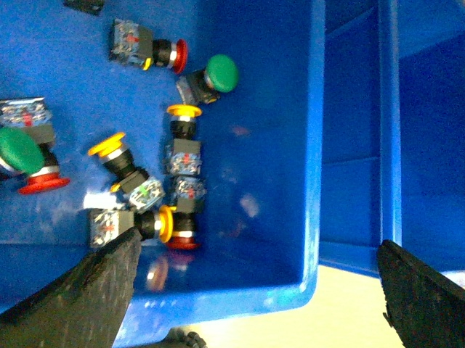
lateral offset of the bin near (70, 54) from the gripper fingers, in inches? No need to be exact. 7 in to the left
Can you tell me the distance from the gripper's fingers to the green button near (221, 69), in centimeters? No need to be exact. About 24 cm
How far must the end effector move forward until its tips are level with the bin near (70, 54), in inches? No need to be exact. About 9 in
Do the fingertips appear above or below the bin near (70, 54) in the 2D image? Below
